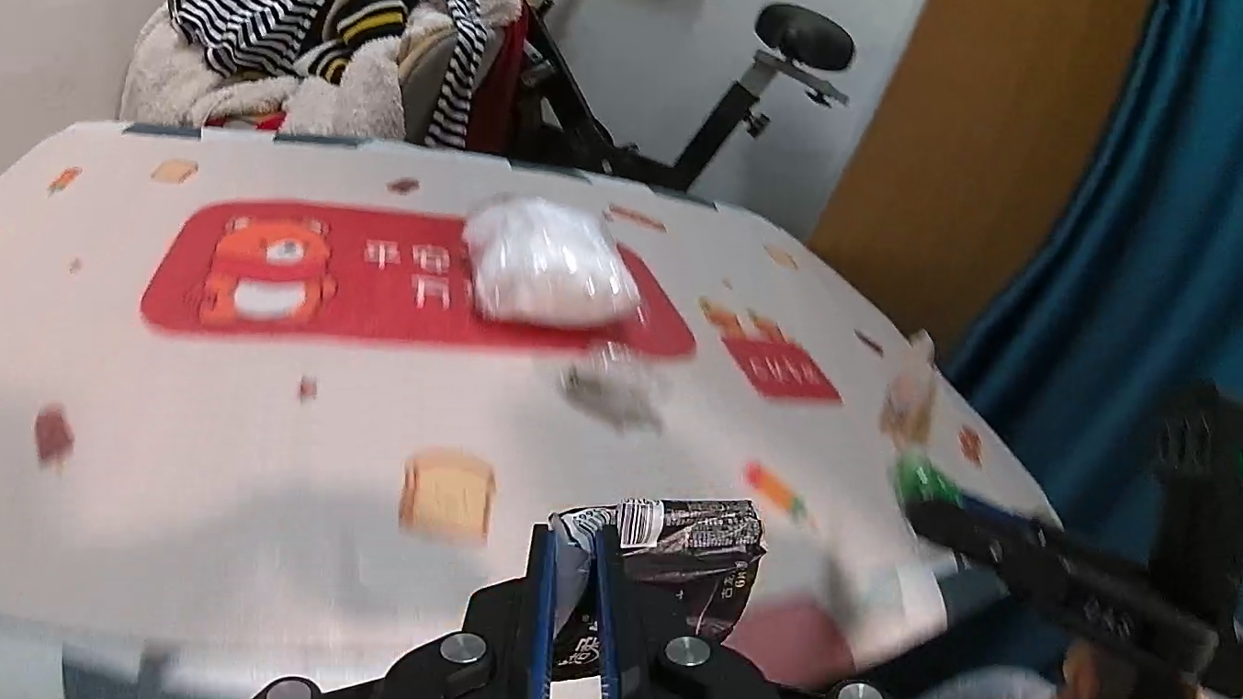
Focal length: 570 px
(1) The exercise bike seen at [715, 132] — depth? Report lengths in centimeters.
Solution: Around 101.5 centimeters
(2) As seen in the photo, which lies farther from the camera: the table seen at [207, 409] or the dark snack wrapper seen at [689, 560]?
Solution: The table
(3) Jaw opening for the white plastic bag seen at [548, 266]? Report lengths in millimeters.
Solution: Around 98 millimeters
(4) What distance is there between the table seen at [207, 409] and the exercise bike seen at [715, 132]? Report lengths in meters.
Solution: Around 1.052 meters
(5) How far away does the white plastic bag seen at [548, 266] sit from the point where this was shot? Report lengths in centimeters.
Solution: Around 33.2 centimeters
